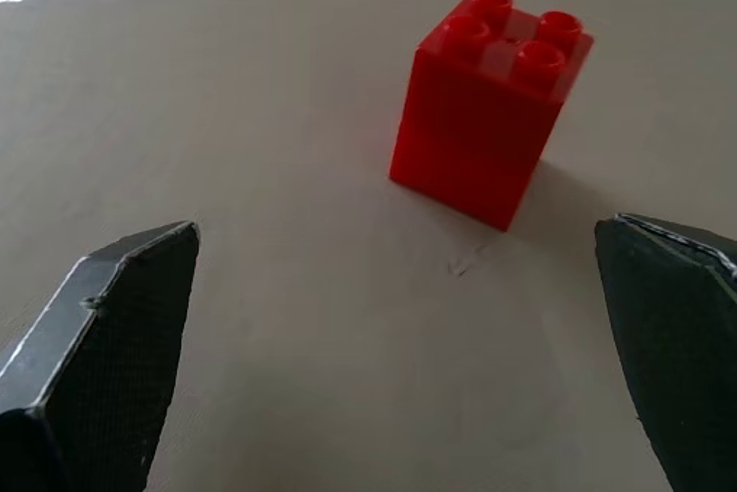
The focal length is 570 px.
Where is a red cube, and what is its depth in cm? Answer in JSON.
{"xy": [489, 106], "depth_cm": 12.7}
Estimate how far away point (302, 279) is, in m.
0.126
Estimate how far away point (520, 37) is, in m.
0.136
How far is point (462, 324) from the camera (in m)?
0.123
